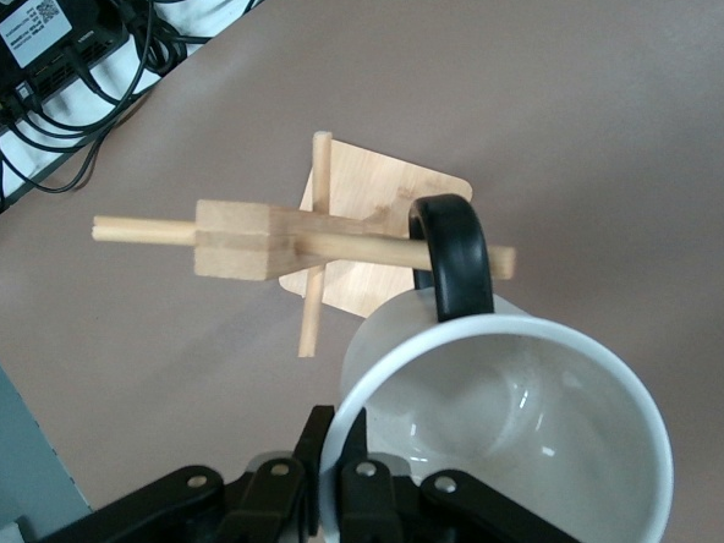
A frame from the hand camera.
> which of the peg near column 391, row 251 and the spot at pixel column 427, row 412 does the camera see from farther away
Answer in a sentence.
My answer is the spot at pixel column 427, row 412.
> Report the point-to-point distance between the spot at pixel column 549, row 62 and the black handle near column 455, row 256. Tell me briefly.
Estimated: 40.4 cm.
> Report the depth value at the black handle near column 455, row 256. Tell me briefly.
13.0 cm from the camera.
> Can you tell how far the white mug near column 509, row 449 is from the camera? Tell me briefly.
Roughly 18.8 cm from the viewpoint.
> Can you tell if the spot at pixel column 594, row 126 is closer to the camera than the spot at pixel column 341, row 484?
Nope.
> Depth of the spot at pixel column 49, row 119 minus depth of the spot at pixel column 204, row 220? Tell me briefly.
Around 36.5 cm deeper.
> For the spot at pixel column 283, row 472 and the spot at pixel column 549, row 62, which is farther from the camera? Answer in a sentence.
The more distant is the spot at pixel column 549, row 62.
